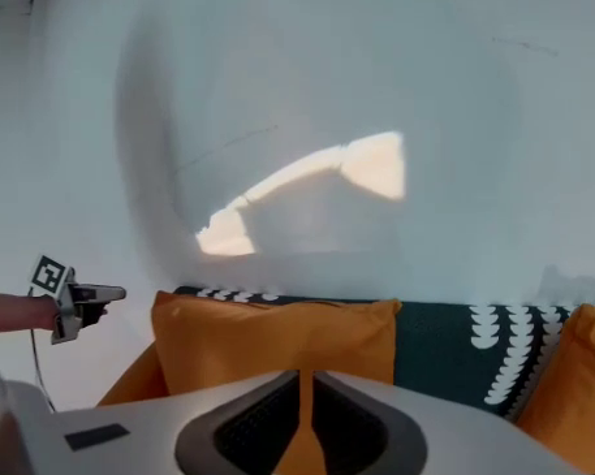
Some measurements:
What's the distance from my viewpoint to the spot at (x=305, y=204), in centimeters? 29.7 centimeters
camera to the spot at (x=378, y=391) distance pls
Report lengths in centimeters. 6.7 centimeters
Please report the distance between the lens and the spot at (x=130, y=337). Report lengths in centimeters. 73.3 centimeters
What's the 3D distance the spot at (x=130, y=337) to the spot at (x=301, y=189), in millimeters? 1092 millimeters
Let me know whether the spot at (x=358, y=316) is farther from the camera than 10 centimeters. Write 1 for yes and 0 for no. 1
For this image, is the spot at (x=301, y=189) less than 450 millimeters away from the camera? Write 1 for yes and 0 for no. 1
